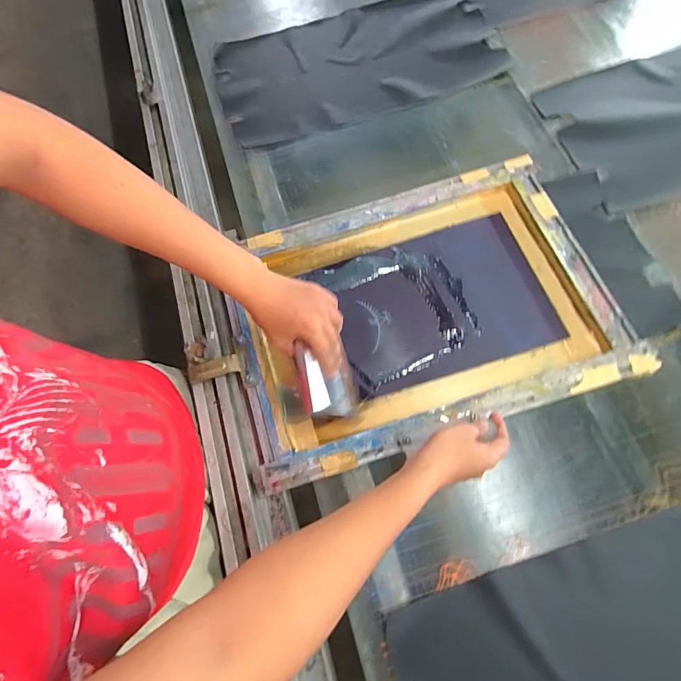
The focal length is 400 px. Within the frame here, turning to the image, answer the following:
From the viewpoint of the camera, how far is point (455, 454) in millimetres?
418

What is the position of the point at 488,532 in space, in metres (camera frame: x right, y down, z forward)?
(0.188, 0.244, 0.505)

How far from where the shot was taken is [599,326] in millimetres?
569

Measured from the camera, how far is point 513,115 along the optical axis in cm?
74.0

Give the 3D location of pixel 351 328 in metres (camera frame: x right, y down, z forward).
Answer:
(0.018, -0.019, 0.613)

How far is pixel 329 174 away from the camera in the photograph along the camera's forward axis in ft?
2.36

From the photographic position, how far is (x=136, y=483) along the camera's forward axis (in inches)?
12.20

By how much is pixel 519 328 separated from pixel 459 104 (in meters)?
0.47

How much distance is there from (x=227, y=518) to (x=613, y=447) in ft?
1.70

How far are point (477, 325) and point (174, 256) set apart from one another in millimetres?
430

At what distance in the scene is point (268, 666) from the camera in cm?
24.2

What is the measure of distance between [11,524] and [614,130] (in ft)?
3.17

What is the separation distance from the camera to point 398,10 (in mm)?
865

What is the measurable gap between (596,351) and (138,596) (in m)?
0.60

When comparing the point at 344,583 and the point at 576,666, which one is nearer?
the point at 344,583

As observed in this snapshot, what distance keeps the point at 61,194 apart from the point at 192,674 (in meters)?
0.37

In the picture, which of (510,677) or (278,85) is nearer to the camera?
(510,677)

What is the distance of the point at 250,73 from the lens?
31.89 inches

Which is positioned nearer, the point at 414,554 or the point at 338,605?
the point at 338,605

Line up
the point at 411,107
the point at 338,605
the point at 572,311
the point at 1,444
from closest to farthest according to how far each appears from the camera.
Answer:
the point at 1,444, the point at 338,605, the point at 572,311, the point at 411,107

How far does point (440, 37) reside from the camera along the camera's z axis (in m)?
0.82

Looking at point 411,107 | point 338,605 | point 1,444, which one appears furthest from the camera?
point 411,107

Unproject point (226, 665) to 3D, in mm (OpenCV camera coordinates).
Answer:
(-67, 192, 235)
